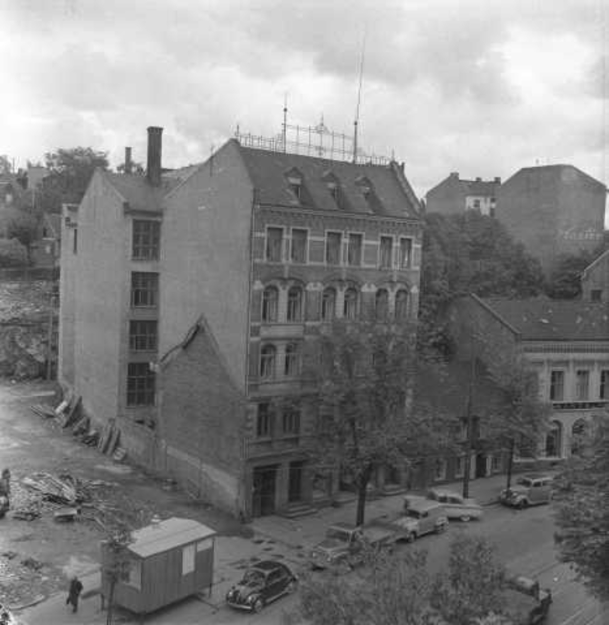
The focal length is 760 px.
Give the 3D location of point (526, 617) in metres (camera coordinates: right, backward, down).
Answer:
(7.28, -24.94, 10.02)

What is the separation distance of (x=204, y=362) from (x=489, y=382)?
61.2 feet

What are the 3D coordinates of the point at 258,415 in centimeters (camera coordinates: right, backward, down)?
(-223, -3716, 506)

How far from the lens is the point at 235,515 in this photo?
36781mm

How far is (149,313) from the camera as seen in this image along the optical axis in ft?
166

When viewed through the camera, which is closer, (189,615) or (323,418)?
(189,615)

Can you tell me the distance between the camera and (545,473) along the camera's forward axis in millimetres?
46312

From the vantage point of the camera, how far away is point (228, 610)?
26969 mm

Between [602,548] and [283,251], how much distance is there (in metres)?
20.9

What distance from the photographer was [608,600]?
21391 millimetres

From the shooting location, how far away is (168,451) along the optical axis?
1684 inches

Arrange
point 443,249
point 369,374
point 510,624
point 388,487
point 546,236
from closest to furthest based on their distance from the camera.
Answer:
point 510,624 → point 369,374 → point 388,487 → point 443,249 → point 546,236

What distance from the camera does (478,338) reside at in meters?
47.4

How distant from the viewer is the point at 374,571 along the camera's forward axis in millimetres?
16609

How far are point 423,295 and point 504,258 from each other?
50.1ft

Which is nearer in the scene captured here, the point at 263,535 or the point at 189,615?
the point at 189,615

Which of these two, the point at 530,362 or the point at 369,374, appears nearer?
the point at 369,374

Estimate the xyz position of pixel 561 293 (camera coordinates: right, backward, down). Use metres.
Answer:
(23.89, -70.50, -1.77)

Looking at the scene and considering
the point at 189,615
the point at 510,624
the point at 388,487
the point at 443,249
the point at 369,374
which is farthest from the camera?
the point at 443,249

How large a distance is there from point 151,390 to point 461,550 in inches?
1408

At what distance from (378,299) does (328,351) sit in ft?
23.7

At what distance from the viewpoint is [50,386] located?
69812 millimetres

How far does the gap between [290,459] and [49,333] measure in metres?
41.1
